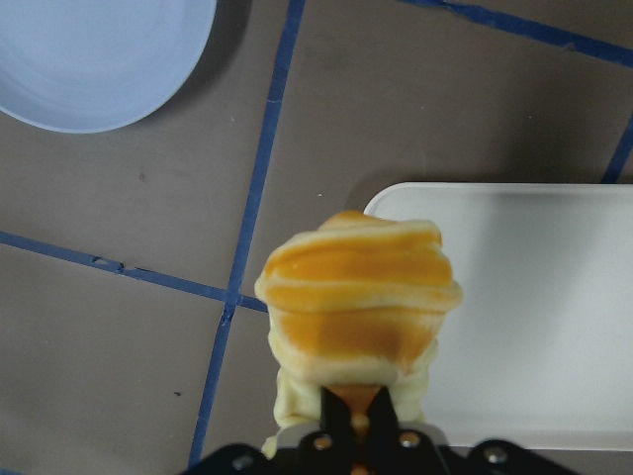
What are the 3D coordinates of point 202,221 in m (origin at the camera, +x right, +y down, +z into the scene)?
(-0.086, -0.012, 0.340)

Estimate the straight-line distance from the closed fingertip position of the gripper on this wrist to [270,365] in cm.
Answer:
22.5

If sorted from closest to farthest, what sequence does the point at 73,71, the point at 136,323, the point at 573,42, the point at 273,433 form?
the point at 573,42, the point at 73,71, the point at 136,323, the point at 273,433

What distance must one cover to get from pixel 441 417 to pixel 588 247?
0.173m

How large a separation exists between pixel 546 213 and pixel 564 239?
0.080ft

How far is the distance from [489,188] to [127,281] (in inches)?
10.93

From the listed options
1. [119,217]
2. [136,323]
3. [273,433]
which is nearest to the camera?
[119,217]

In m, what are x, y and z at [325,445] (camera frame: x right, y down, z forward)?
(0.002, 0.051, 0.112)

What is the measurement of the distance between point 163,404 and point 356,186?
9.78 inches

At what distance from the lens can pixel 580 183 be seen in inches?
12.33

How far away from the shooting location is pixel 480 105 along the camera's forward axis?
303mm

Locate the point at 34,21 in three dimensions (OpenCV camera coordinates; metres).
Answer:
(-0.190, -0.145, 0.305)

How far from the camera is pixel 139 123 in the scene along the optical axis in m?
0.323

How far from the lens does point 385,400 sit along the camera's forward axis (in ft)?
0.453

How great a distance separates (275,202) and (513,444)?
9.81 inches

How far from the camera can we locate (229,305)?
0.360m

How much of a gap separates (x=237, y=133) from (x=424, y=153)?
0.425ft

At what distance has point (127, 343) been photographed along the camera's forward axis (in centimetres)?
37.6

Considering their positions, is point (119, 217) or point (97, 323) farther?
point (97, 323)

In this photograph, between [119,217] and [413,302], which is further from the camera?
[119,217]

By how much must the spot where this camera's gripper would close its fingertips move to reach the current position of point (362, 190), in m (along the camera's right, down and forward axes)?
(0.019, -0.091, 0.165)

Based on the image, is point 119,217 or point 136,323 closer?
point 119,217

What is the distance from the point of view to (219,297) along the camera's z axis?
1.176ft

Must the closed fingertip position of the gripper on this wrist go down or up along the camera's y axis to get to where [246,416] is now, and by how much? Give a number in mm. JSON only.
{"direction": "down", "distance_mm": 94}

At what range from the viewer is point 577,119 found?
11.91 inches

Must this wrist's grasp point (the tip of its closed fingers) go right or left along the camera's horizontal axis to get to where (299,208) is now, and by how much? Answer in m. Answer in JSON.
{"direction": "left", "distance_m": 0.026}

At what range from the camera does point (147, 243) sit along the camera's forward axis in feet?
1.142
